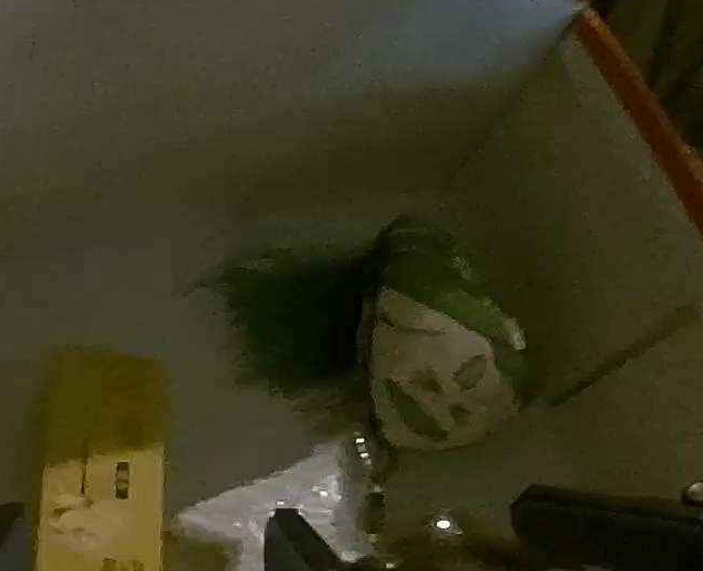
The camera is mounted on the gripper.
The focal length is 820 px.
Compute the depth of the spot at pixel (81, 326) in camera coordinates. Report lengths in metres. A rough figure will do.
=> approximately 0.24 metres
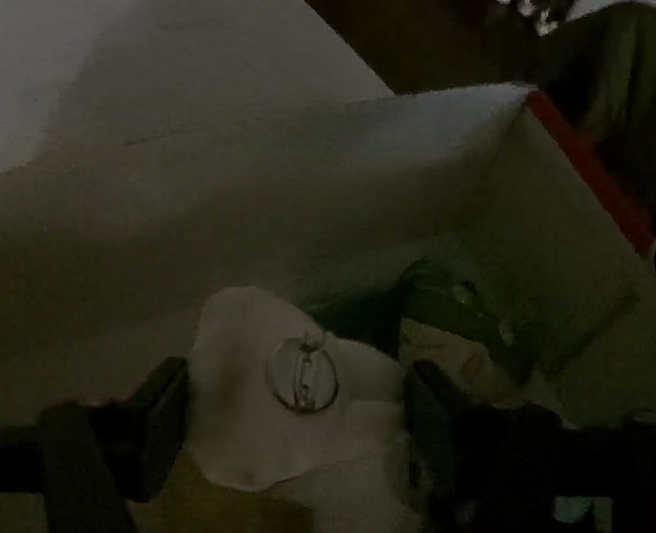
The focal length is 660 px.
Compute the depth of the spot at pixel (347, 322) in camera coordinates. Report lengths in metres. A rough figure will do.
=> approximately 0.31 metres
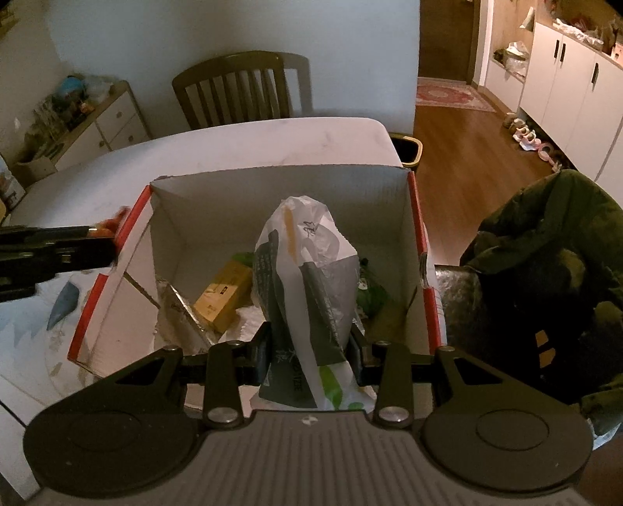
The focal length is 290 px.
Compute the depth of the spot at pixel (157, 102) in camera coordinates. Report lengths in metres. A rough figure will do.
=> approximately 1.08 metres
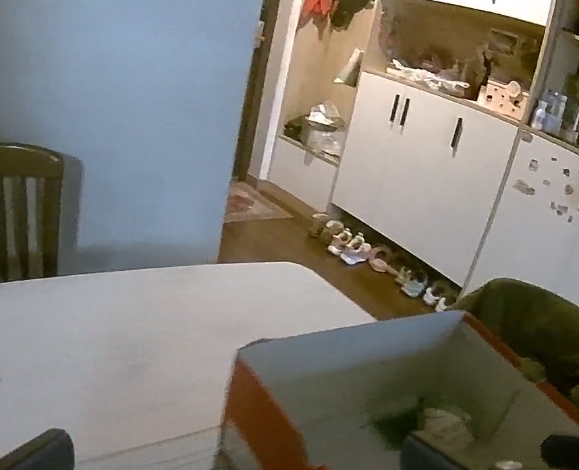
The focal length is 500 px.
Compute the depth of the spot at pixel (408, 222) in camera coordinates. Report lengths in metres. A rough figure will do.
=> approximately 2.47 metres
